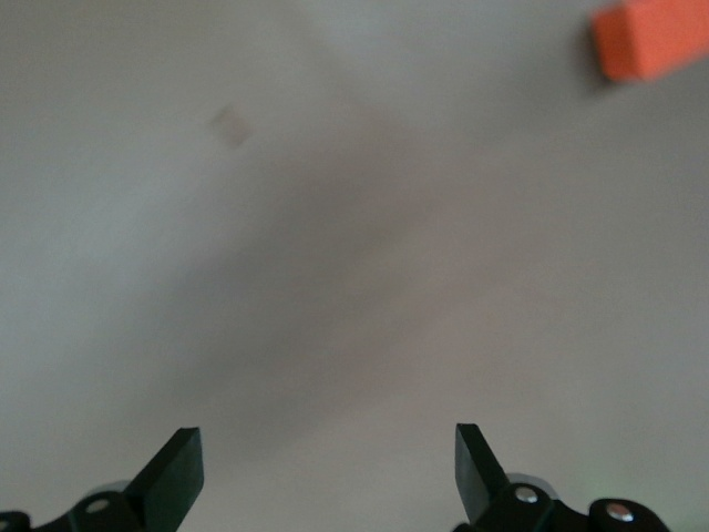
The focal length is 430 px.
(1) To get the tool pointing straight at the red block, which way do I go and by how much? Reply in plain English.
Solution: Pointing the fingers straight at the red block calls for a shift of 19.6 centimetres right and 20.2 centimetres up.
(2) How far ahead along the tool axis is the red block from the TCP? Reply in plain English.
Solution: In the pointing direction, the distance still to close between the jaws and the red block is 12.9 centimetres.
